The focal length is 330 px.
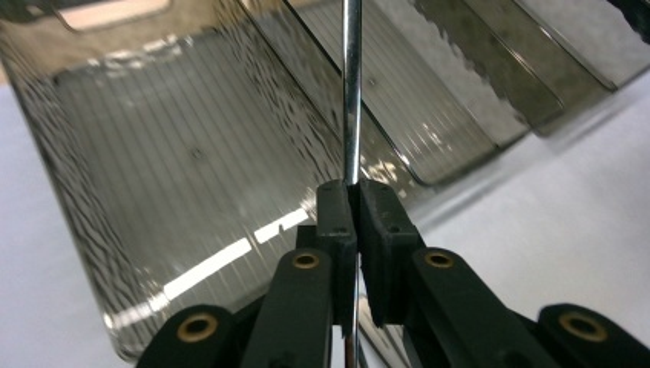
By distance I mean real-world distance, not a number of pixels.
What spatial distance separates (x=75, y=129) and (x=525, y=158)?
405 mm

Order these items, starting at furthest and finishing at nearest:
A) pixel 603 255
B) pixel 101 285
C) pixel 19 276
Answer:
1. pixel 603 255
2. pixel 19 276
3. pixel 101 285

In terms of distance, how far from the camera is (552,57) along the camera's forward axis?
0.297m

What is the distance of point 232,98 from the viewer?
30.0 cm

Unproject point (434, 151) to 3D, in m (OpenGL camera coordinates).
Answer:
(0.103, 0.031, -0.312)

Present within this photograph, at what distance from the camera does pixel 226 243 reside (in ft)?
0.811

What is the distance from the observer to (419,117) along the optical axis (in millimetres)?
326

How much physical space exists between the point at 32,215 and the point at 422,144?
31.6 centimetres

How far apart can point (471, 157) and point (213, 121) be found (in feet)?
0.786

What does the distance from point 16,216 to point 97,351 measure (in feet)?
0.378

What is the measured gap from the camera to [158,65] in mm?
304

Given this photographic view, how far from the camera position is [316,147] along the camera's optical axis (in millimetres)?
248

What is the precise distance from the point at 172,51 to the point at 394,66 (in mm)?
221

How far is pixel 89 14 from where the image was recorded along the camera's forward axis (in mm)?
264

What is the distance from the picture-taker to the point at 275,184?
0.272 metres

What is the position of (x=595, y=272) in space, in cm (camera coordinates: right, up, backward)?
(23.7, -7.7, -28.9)

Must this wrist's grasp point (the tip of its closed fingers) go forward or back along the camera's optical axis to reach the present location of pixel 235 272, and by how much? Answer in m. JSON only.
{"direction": "forward", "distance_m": 0.126}

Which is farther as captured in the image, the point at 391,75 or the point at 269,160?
the point at 391,75

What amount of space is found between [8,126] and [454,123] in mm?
385

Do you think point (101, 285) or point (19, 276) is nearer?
point (101, 285)

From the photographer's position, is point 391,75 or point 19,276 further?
point 391,75

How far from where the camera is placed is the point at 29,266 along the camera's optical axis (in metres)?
0.223

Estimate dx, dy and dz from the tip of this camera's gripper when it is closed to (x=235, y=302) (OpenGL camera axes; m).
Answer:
(-0.072, -0.075, -0.118)

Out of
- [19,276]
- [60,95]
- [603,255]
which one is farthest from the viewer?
[603,255]

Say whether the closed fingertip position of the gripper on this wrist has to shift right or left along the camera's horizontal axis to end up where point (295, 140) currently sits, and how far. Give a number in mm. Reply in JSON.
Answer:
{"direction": "left", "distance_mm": 35}

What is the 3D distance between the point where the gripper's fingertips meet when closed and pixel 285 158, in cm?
17.7

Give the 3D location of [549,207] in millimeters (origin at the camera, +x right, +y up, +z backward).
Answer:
(210, -22, -309)
